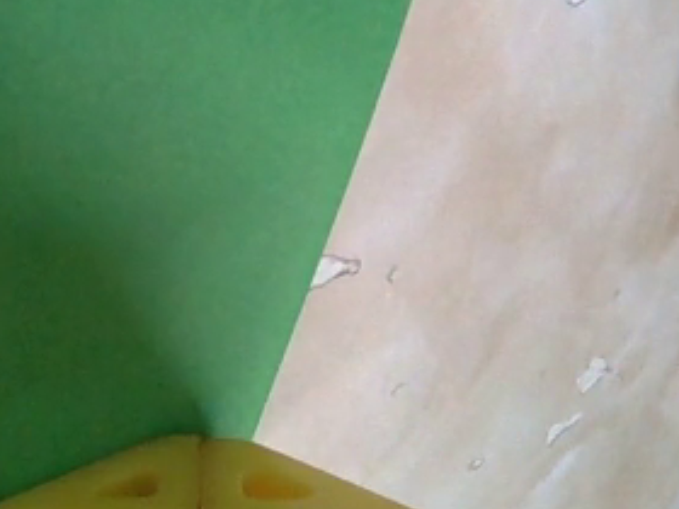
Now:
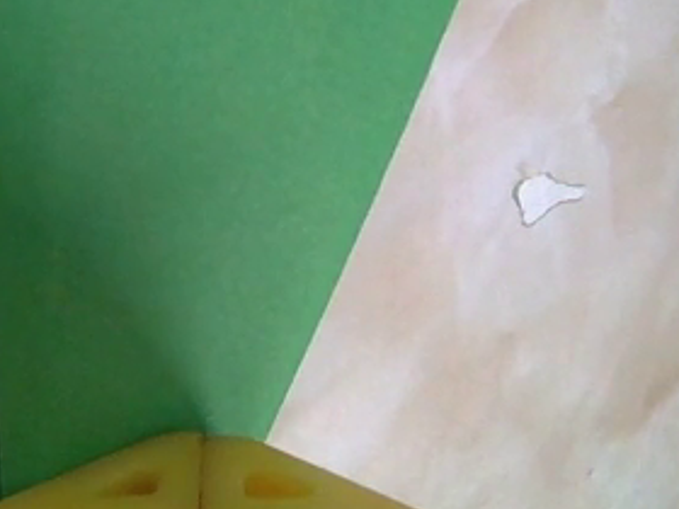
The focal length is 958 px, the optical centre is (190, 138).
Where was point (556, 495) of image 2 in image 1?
[585, 312]
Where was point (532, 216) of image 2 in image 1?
out of view
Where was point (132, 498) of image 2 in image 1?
on the gripper
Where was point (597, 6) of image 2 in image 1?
out of view
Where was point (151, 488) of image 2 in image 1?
on the gripper
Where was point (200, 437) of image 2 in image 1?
on the gripper
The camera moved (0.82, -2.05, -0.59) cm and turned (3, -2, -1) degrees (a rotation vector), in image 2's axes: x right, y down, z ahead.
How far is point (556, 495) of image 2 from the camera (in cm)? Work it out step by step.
Match in image 1: (585, 312)
Lens distortion: small
Corrected for the turn = (585, 312) rotated by (-3, 2, 1) degrees = (626, 375)
Disparity in y = 375 - 495 = -120 px
Pixels from centre = 375 - 138 = 237 px
Depth = (focal length × move down - pixels from centre × move ahead) / disparity = (958 × (-2.05) - 237 × (-0.59)) / (-120) = (-1963.9 - (-139.83)) / (-120) = -1824.07 / (-120) = 15.2 cm
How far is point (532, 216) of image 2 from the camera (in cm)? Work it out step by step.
Match in image 1: out of view, so can't triangulate
Depth by eye ≈ 12.1 cm
